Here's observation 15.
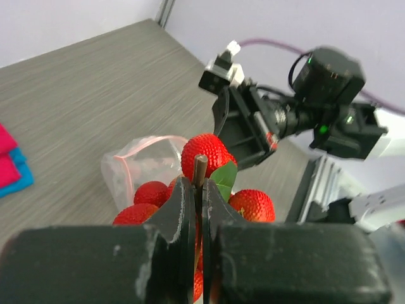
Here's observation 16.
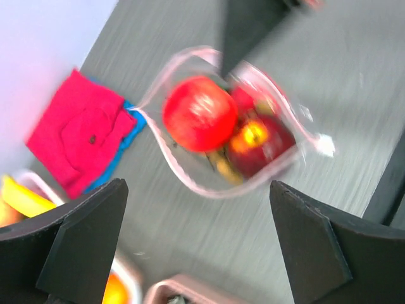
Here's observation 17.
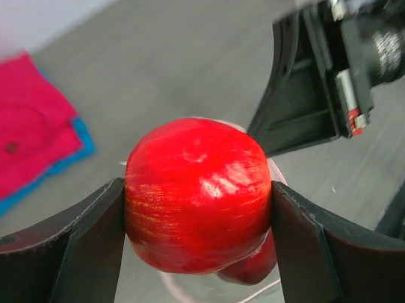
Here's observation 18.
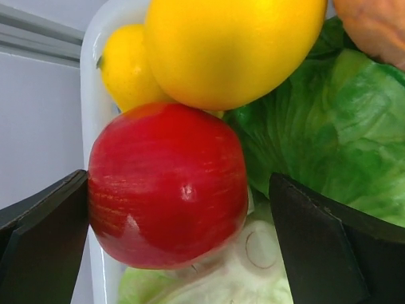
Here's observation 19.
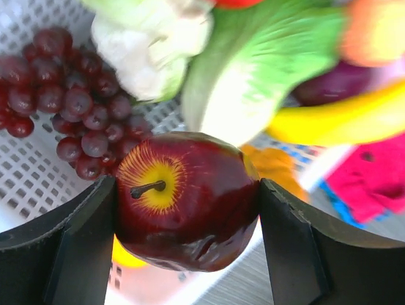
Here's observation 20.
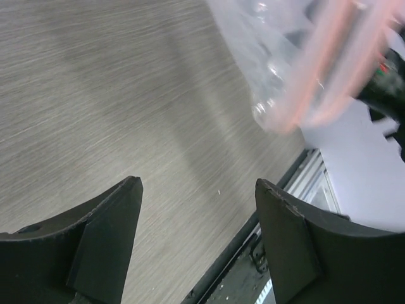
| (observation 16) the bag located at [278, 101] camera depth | 23.3 centimetres. |
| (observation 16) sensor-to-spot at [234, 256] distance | 46.5 centimetres. |
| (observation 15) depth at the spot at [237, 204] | 18.5 centimetres. |
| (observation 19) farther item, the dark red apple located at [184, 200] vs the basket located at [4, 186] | The basket. |
